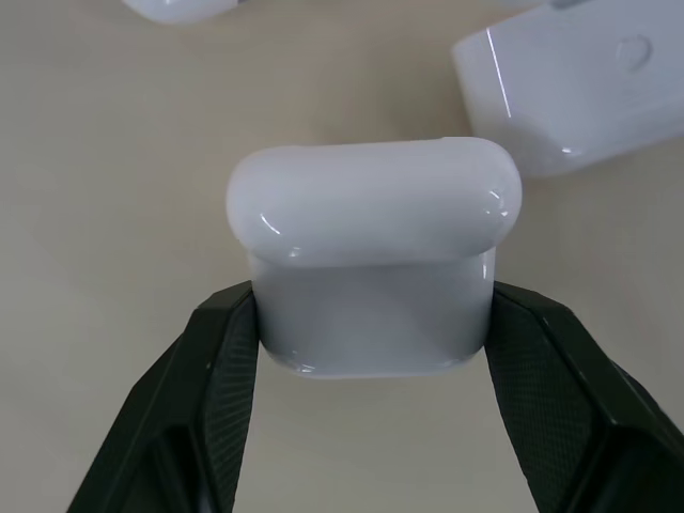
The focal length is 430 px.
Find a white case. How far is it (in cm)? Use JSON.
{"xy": [374, 266], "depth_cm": 7.8}
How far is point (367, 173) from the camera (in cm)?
7.0
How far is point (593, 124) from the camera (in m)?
0.080
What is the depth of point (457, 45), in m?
0.090
